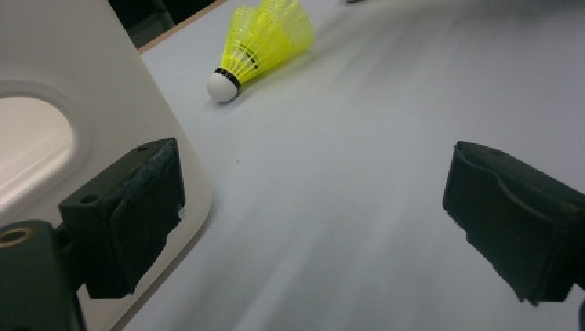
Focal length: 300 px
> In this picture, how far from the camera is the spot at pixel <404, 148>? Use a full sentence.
The z-distance from the camera to the spot at pixel <404, 148> is 184 mm.
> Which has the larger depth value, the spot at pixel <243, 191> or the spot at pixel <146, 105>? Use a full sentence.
Given the spot at pixel <243, 191> and the spot at pixel <146, 105>, the farther one from the lens is the spot at pixel <243, 191>.
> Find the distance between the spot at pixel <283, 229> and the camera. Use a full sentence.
The spot at pixel <283, 229> is at a depth of 165 mm.
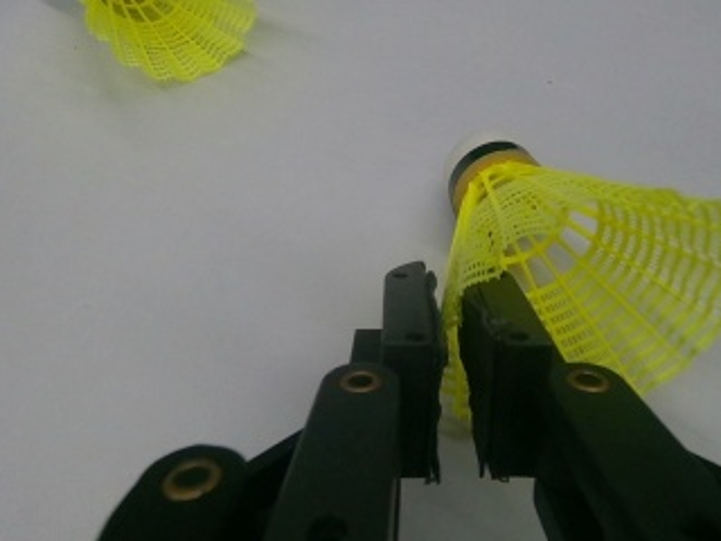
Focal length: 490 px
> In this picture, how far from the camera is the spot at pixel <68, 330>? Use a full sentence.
The z-distance from the camera to the spot at pixel <68, 330> is 133 mm.
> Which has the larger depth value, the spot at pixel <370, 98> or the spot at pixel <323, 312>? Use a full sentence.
Given the spot at pixel <370, 98> and the spot at pixel <323, 312>, the farther one from the lens is the spot at pixel <370, 98>.
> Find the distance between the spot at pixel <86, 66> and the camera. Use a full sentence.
The spot at pixel <86, 66> is at a depth of 202 mm.
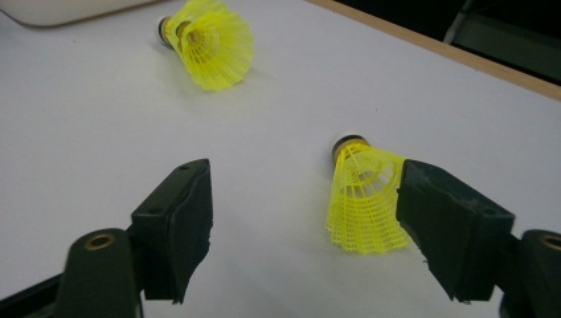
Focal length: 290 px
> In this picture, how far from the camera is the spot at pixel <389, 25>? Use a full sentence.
The z-distance from the camera to the spot at pixel <389, 25> is 442 mm.
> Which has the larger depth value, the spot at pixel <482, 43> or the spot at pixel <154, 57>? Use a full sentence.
Given the spot at pixel <482, 43> and the spot at pixel <154, 57>, the farther one from the lens is the spot at pixel <482, 43>.
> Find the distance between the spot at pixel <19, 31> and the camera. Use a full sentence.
The spot at pixel <19, 31> is at a depth of 282 mm.
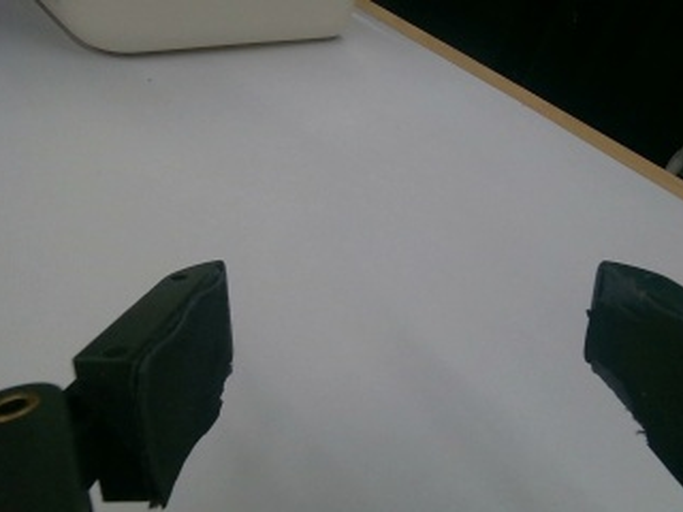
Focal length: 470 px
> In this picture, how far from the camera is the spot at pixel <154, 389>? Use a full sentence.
The z-distance from the camera to the spot at pixel <154, 389> is 66 mm.
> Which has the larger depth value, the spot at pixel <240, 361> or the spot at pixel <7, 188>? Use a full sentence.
Given the spot at pixel <240, 361> and the spot at pixel <7, 188>, the farther one from the lens is the spot at pixel <7, 188>.
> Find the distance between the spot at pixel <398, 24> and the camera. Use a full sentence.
The spot at pixel <398, 24> is at a depth of 552 mm.
